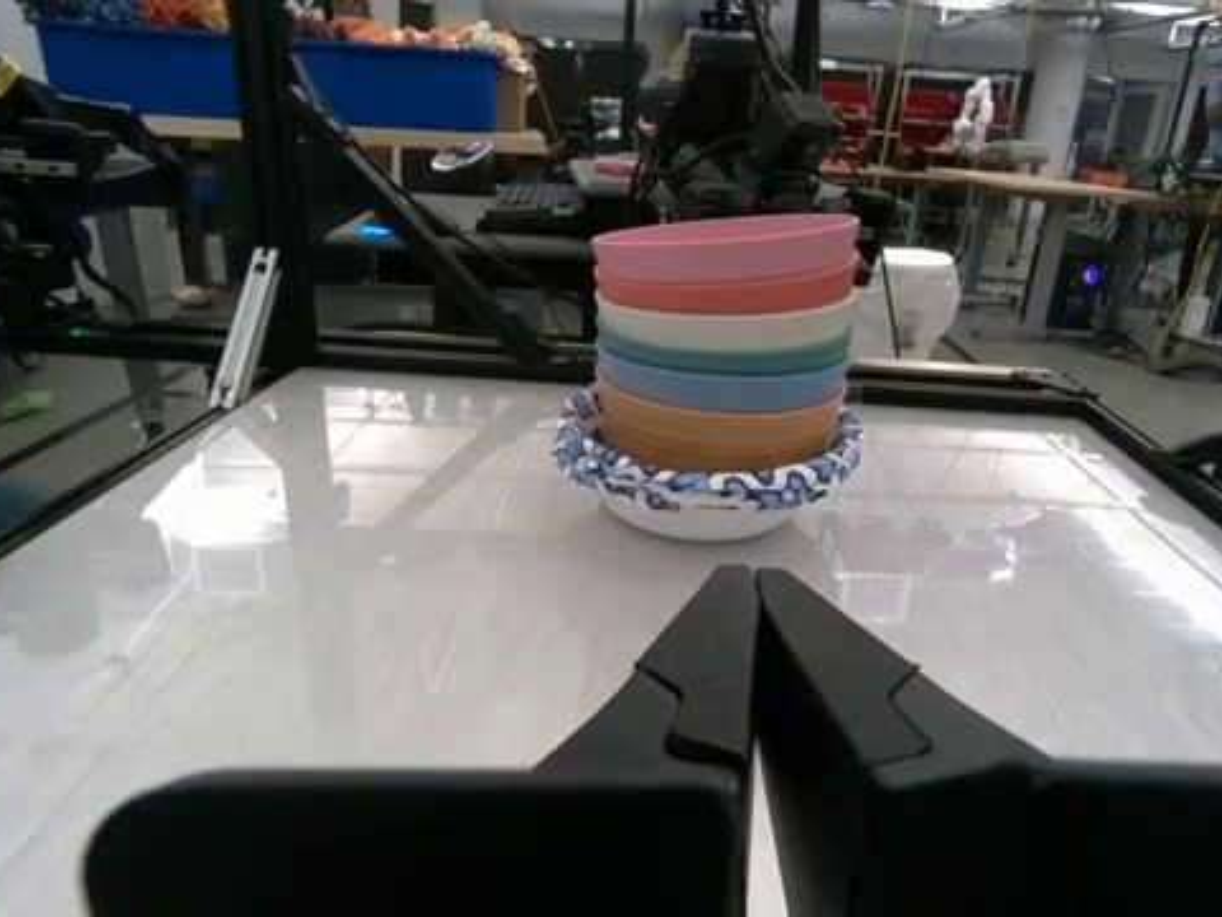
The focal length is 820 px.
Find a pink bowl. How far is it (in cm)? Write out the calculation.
Pixel: (737, 250)
Opposite edges: (597, 259), (854, 241)
Span in the image = √((854 - 597)² + (259 - 241)²) = 258 px
True span ≈ 14.5 cm
Depth = focal length · true span / span in the image = 820 · 14.5 / 258 = 46.1 cm
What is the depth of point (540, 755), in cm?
33.2
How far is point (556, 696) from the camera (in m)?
0.37
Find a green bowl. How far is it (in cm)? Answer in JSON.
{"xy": [808, 357], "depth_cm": 47.2}
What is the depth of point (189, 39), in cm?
165.7
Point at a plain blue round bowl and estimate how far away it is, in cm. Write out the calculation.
Pixel: (686, 390)
Opposite edges: (600, 374), (841, 391)
Span in the image = √((841 - 600)² + (391 - 374)²) = 242 px
True span ≈ 14.6 cm
Depth = focal length · true span / span in the image = 820 · 14.6 / 242 = 49.5 cm
